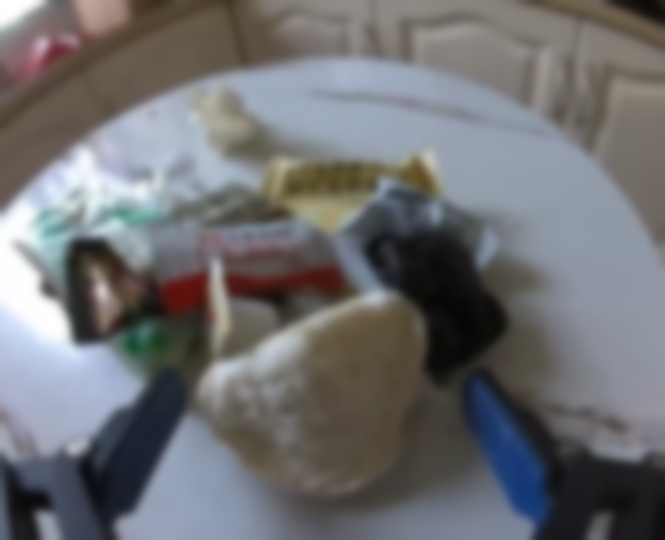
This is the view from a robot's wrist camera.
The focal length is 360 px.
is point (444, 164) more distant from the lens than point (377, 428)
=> Yes
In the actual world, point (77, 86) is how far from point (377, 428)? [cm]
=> About 78.6cm
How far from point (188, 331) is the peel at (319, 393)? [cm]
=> About 7.3cm
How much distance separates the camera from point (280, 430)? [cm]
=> About 9.0cm
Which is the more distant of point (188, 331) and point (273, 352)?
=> Point (188, 331)
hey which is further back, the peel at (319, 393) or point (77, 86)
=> Point (77, 86)
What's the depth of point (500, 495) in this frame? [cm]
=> About 9.2cm
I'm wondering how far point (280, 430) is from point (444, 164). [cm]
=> About 17.9cm
